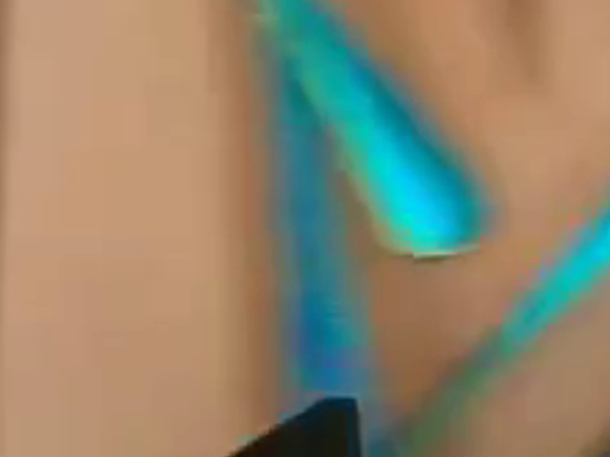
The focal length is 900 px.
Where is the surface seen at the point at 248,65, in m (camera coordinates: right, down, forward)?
(-0.011, -0.034, 0.196)

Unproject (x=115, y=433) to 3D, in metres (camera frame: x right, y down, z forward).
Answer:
(-0.036, 0.040, 0.183)

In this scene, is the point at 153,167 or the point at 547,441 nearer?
the point at 547,441

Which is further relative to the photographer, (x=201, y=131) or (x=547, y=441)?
(x=201, y=131)

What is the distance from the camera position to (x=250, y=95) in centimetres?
19.4

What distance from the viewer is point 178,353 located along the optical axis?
184 mm

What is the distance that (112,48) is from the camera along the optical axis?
0.669 ft

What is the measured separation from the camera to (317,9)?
19.4cm

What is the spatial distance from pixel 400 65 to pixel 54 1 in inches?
2.99

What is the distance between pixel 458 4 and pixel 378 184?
0.141 feet

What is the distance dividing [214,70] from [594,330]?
0.311ft

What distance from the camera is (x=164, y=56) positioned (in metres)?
0.20

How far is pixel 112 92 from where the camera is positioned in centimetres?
20.1

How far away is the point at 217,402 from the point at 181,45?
7.5 cm

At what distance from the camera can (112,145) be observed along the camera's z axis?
0.651ft

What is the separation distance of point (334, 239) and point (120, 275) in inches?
1.71

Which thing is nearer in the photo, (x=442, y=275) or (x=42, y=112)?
(x=442, y=275)

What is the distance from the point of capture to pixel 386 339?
17.6cm

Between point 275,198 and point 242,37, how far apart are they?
1.41 inches

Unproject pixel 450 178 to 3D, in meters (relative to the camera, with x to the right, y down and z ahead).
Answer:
(0.029, -0.010, 0.179)

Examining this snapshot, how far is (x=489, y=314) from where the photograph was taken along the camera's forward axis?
0.566ft
